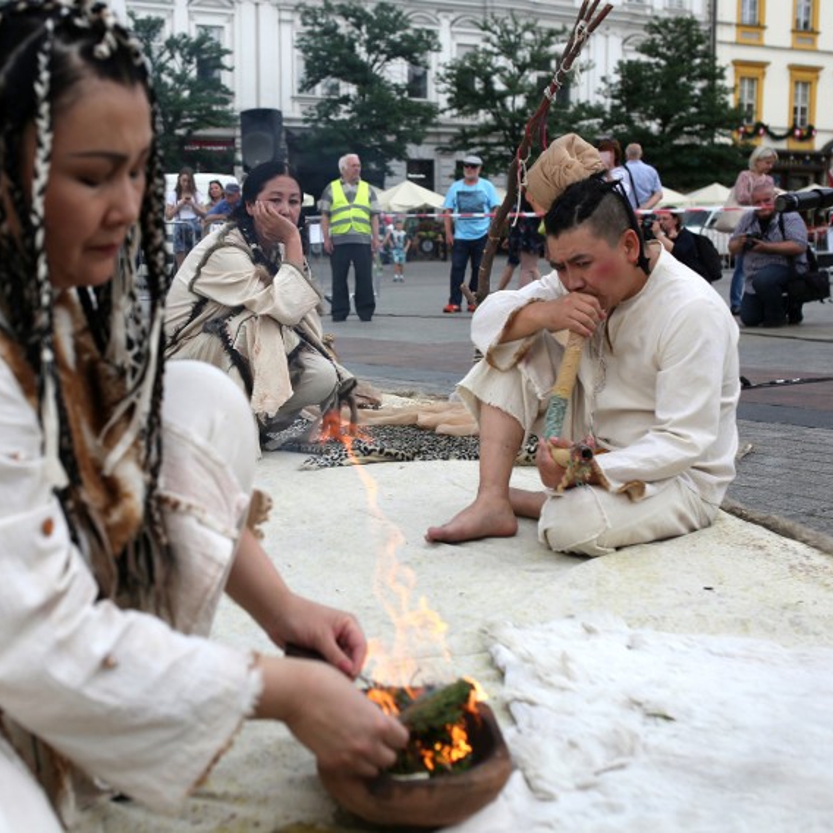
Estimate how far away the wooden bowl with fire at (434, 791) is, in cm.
182.8
